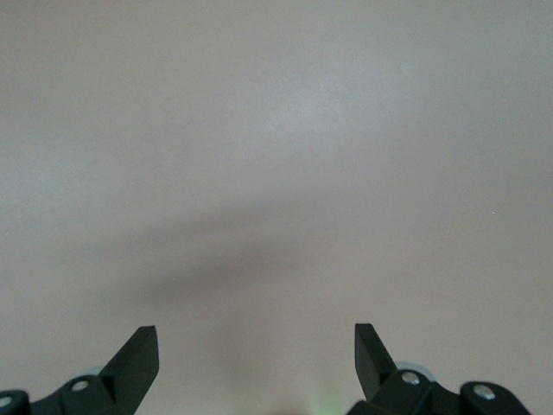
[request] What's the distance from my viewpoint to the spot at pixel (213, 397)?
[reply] It's roughly 68.1cm from the lens.
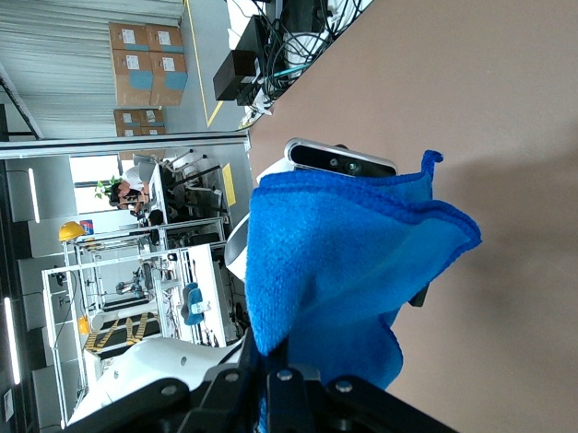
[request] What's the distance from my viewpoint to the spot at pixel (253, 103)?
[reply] It's roughly 117.0cm from the lens.
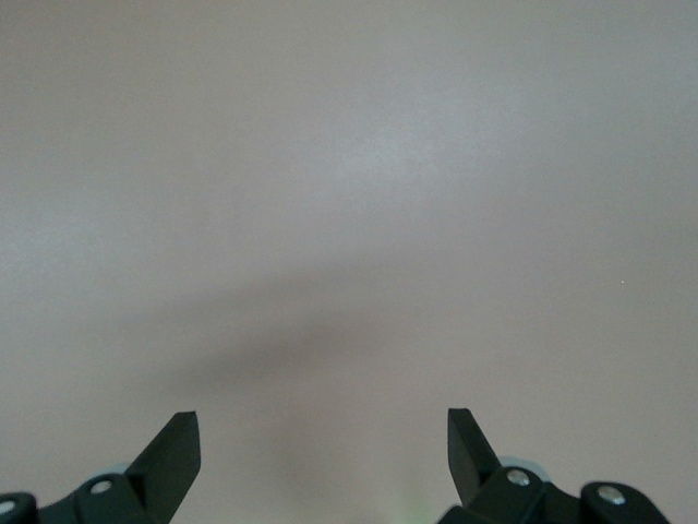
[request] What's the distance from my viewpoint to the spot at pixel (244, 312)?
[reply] It's roughly 62.9cm from the lens.
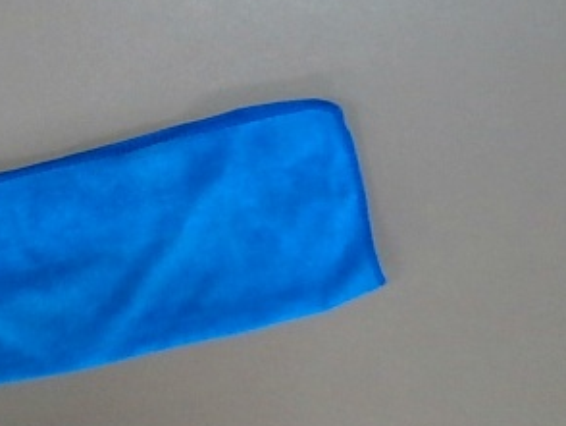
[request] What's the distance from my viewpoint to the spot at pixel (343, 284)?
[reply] It's roughly 52.1cm from the lens.
